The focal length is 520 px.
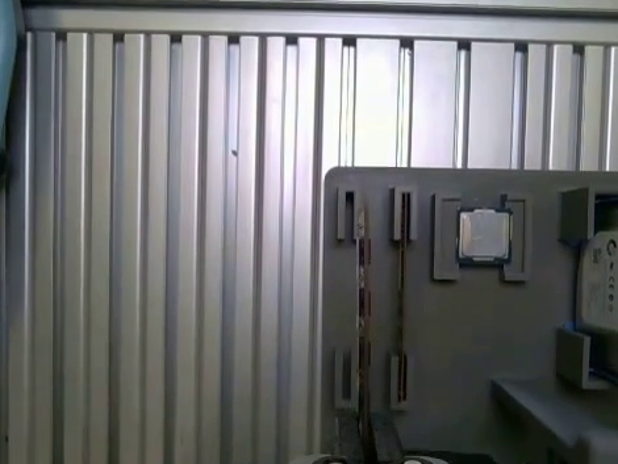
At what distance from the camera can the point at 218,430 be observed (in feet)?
1.168

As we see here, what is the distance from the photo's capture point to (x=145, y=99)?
14.44 inches

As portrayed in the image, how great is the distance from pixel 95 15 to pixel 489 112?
279 mm

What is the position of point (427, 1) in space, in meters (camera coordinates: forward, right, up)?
(0.360, 0.081, 0.156)

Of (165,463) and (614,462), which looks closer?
(614,462)

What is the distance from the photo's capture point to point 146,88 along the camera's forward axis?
367 mm

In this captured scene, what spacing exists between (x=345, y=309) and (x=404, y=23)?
0.655ft

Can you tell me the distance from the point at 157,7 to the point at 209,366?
0.251 m

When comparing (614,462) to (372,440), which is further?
(614,462)

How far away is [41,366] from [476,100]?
353 millimetres

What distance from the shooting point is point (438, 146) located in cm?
35.7

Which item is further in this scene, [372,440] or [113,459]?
[113,459]

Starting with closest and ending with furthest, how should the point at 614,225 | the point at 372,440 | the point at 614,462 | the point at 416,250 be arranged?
1. the point at 372,440
2. the point at 614,462
3. the point at 614,225
4. the point at 416,250

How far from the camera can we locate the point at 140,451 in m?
0.358

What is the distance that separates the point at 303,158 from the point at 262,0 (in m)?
0.111

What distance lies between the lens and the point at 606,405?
34.1 cm

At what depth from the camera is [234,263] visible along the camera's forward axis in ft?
1.181

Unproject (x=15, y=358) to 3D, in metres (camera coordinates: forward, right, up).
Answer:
(0.363, -0.206, -0.089)

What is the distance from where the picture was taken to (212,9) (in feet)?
1.212

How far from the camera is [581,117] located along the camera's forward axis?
13.94 inches

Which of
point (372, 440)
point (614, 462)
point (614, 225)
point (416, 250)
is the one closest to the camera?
point (372, 440)

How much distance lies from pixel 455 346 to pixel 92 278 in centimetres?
25.4

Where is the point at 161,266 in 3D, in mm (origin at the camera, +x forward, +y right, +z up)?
(362, -102, -24)
